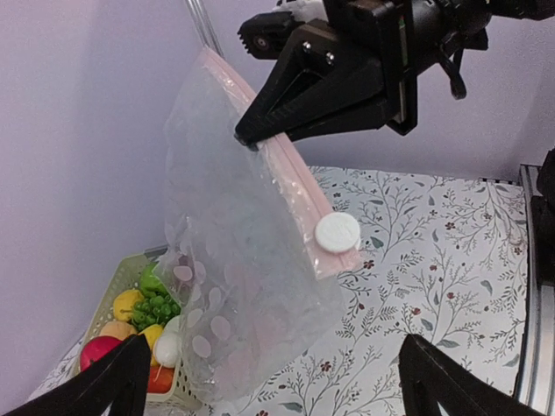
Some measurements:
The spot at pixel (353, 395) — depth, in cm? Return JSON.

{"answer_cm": 30.4}

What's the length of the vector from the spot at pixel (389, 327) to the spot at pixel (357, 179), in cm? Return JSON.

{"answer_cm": 37.1}

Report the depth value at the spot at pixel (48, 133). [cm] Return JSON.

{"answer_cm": 44.5}

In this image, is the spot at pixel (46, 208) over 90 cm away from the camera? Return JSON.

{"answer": false}

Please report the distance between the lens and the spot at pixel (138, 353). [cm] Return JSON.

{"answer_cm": 8.6}

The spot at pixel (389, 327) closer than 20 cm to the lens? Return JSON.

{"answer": false}

